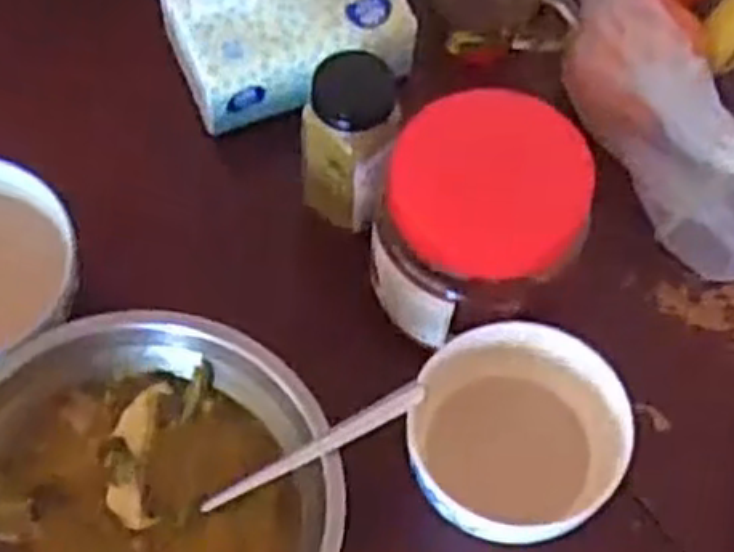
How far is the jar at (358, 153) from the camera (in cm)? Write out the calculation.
Endpoints: (370, 52), (321, 217)
True span ≈ 9.2 cm
Span in the image = √((370 - 321)² + (217 - 52)²) = 172 px
Focal length ≈ 1060 px
Distance from the camera = focal length · true span / span in the image = 1060 · 9.2 / 172 = 56.7 cm
